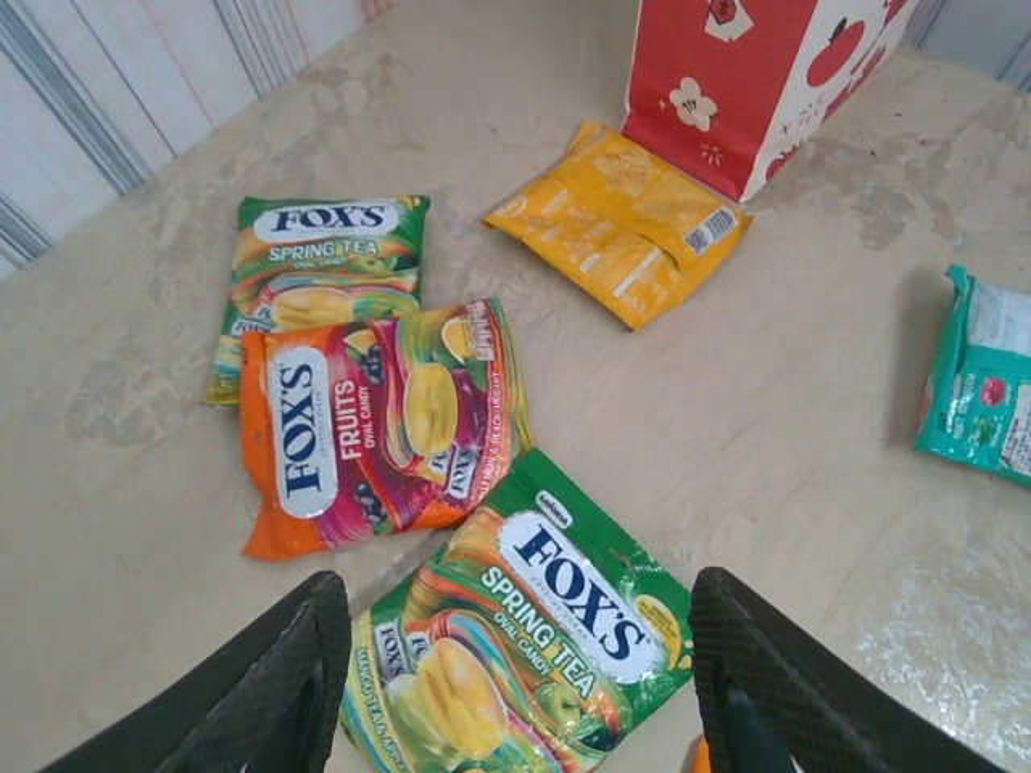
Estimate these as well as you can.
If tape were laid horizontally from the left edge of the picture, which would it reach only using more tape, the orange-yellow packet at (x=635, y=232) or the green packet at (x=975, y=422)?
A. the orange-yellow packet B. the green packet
B

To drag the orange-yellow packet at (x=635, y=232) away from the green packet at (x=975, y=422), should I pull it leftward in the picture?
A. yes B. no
A

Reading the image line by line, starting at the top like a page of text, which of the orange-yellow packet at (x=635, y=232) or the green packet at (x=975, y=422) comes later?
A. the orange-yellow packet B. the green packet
B

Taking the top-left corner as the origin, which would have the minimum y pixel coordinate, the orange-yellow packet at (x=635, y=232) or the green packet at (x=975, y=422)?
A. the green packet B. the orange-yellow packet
B

